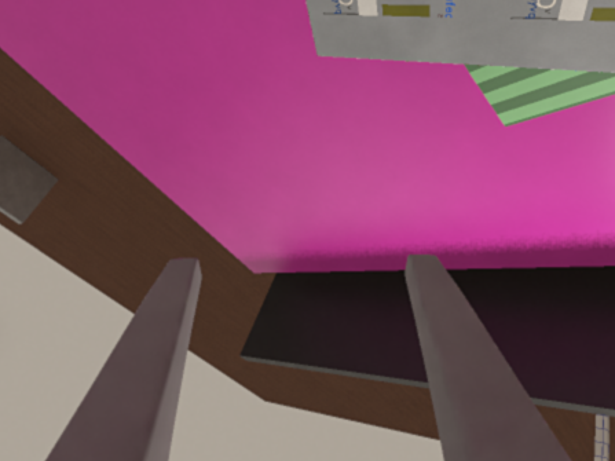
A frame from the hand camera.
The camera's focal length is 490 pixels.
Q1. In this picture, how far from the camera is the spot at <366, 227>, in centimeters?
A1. Roughly 66.1 centimeters.

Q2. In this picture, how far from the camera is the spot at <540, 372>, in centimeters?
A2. Roughly 58.6 centimeters.

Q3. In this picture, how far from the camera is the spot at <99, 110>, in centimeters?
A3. Roughly 65.6 centimeters.

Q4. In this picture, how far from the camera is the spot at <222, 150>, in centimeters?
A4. Roughly 63.2 centimeters.

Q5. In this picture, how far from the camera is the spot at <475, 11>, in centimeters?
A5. Roughly 31.3 centimeters.

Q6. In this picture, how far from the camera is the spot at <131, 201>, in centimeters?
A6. Roughly 277.0 centimeters.

